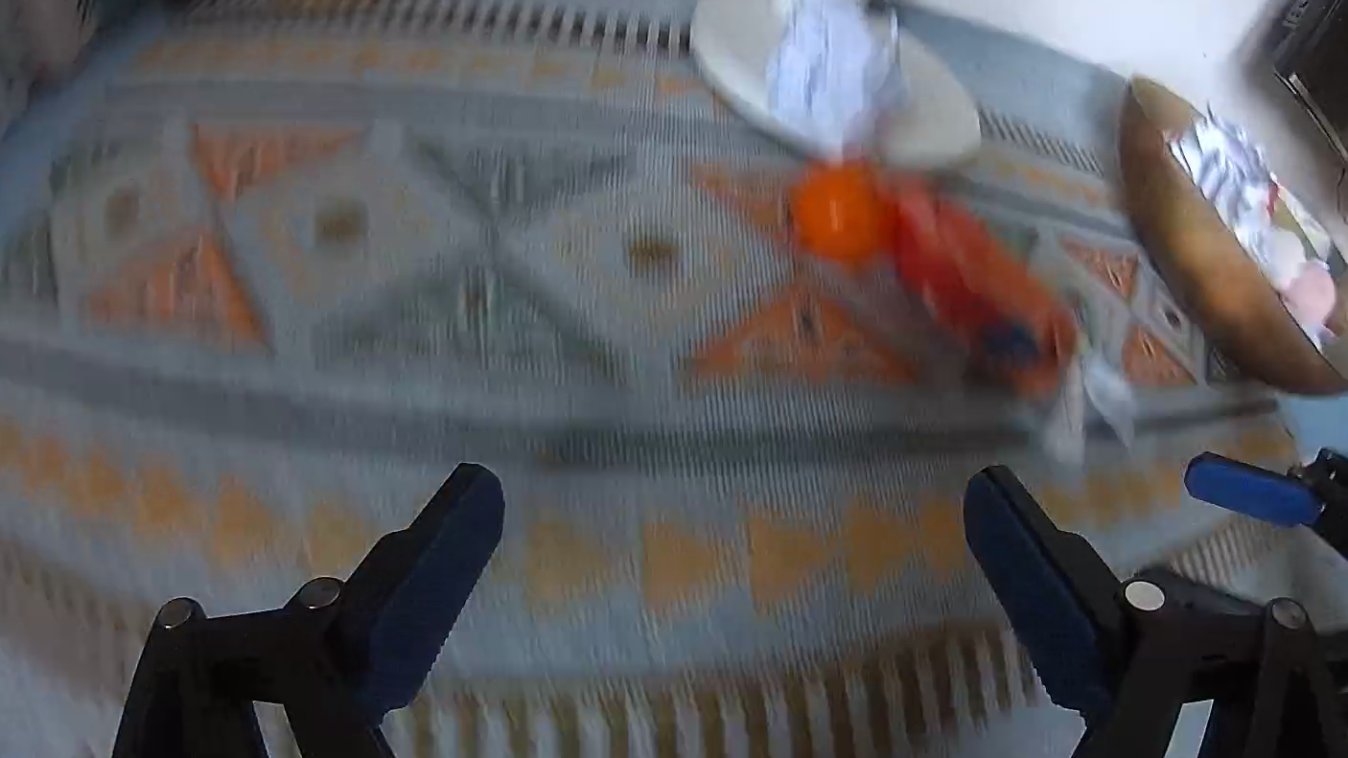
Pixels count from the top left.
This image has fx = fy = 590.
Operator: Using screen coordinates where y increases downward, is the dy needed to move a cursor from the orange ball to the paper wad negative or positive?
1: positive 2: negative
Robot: 2
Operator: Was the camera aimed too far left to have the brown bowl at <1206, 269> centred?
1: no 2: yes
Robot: 2
